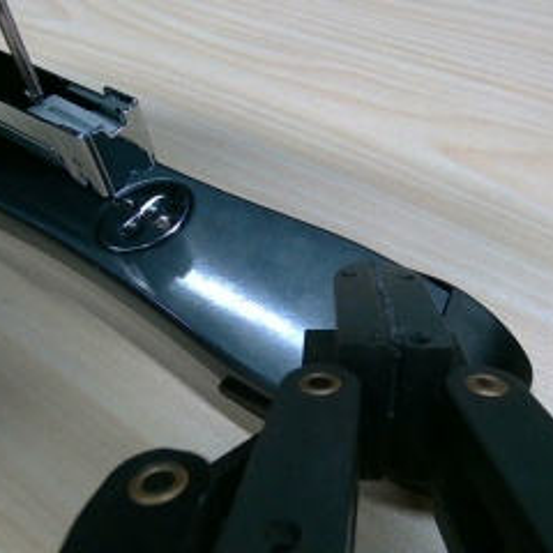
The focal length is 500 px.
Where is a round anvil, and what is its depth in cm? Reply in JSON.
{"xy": [144, 215], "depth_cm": 13.1}
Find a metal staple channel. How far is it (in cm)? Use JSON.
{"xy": [77, 123], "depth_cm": 12.0}
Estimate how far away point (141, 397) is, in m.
0.121
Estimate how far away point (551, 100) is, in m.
0.196
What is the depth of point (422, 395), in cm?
7.6
